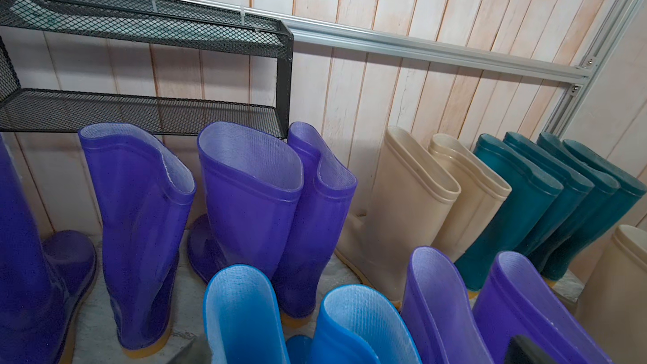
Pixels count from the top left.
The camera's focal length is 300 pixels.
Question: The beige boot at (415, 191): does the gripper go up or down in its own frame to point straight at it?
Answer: down

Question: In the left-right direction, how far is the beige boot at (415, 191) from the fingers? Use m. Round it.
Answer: right: 0.08 meters

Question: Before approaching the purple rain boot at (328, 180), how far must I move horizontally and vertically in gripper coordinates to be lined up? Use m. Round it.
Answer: left: 0.03 meters and down: 0.06 meters

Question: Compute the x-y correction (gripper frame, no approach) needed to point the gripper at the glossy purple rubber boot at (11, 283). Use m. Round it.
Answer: left: 0.34 meters and down: 0.13 meters

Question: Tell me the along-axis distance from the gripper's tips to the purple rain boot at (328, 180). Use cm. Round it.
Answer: approximately 23 centimeters

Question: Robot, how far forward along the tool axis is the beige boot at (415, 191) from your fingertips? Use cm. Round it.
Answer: approximately 29 centimeters

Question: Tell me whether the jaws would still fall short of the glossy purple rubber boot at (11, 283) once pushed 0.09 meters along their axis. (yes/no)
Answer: yes

